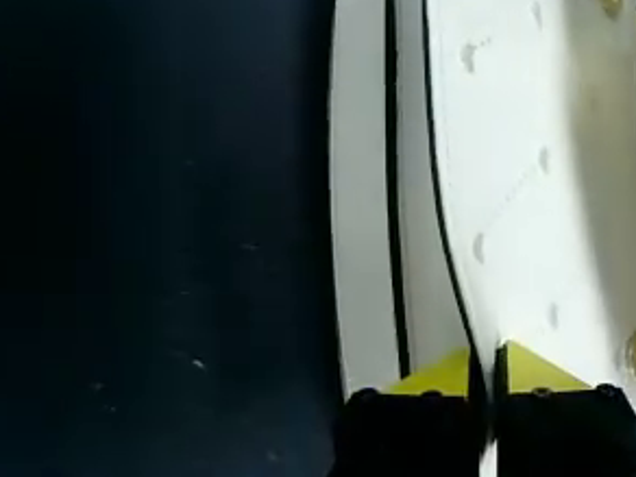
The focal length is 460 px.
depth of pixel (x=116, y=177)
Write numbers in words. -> Twelve centimetres.
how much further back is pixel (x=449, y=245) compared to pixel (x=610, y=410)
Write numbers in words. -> Three centimetres.
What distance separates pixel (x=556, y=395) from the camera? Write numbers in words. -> Eight centimetres.
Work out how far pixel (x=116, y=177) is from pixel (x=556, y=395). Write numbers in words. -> Twelve centimetres.
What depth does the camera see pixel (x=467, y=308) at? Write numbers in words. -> Ten centimetres.
